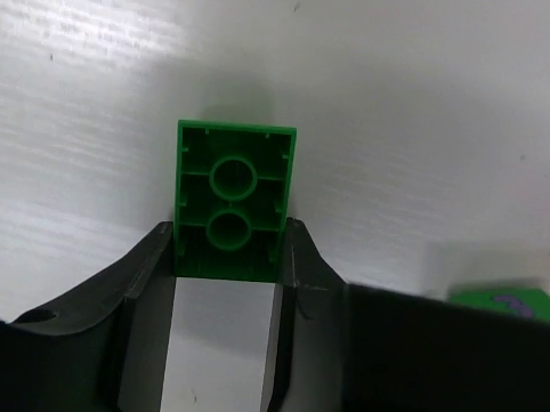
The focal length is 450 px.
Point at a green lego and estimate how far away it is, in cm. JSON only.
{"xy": [235, 167], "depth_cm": 13.5}
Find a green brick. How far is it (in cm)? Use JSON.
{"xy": [524, 301], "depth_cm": 15.3}
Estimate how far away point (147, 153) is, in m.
0.144
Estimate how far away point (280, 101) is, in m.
0.138
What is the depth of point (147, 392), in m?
0.100
